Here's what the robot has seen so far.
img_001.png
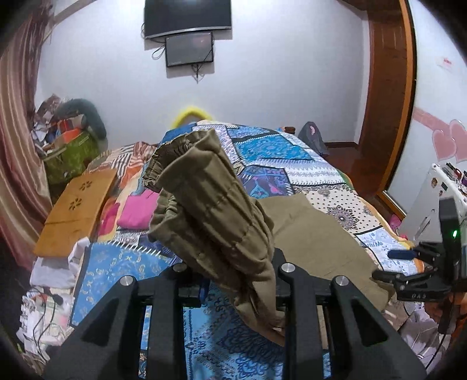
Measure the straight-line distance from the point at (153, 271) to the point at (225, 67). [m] Roughly 1.59 m.
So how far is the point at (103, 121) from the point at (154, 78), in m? About 0.64 m.
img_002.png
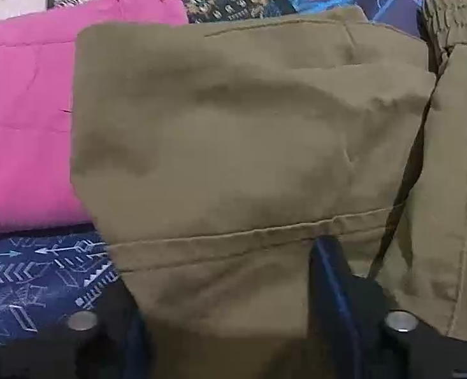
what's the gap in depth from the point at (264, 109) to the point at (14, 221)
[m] 0.03 m, approximately.
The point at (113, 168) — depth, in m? Maybe 0.10 m.
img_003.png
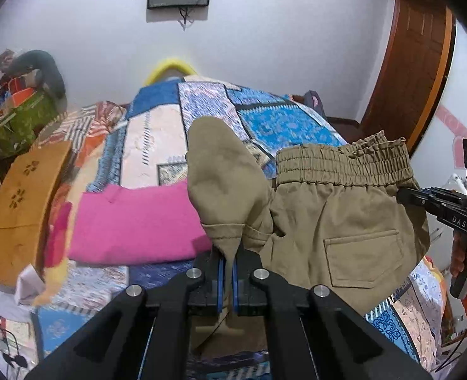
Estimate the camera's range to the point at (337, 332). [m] The depth is 0.04 m.
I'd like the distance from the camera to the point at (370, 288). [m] I'd estimate 0.13 m.
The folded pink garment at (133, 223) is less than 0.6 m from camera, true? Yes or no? yes
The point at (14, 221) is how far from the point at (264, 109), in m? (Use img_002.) 0.11 m or so.
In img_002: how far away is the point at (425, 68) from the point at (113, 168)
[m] 0.13 m or so.
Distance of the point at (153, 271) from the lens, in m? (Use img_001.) The depth is 0.29 m.
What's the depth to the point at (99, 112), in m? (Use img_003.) It's roughly 0.65 m from the lens.
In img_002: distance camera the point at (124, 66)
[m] I'd say 0.10 m.
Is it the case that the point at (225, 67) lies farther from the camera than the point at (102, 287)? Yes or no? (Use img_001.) yes
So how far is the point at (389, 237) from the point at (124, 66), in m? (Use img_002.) That's roughly 0.10 m.
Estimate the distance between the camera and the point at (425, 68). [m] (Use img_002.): Roughly 0.14 m.
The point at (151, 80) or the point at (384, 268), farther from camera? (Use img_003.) The point at (151, 80), I'd say.
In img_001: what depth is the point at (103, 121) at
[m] It's roughly 1.28 m from the lens.
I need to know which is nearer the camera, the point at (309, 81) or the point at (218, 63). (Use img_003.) The point at (218, 63) is nearer the lens.
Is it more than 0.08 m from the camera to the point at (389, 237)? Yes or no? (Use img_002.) yes
